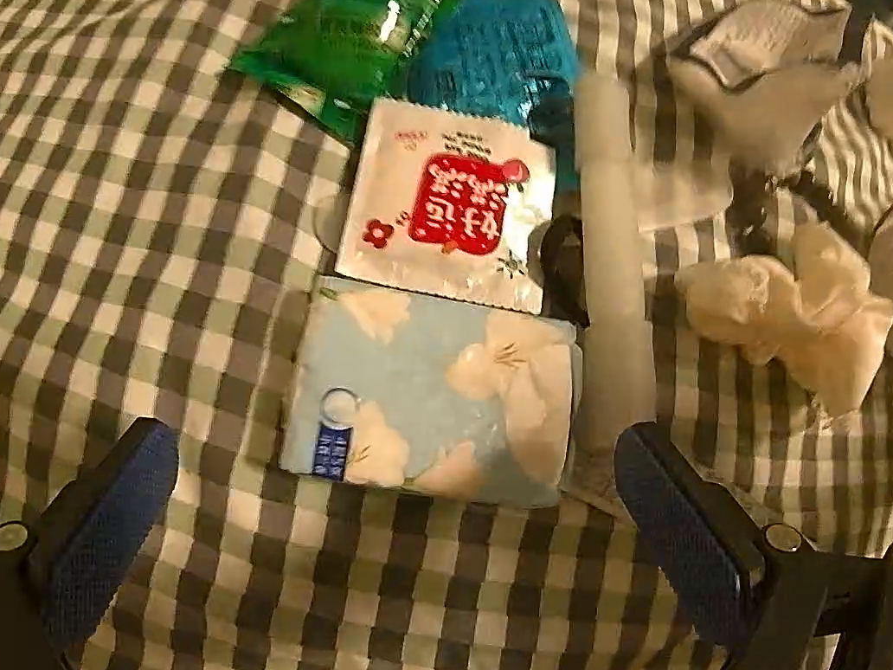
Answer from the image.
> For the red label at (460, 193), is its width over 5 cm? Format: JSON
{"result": false}
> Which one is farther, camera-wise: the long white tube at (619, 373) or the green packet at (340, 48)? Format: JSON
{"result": "green packet"}
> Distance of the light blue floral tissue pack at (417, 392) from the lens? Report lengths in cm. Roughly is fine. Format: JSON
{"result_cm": 14}
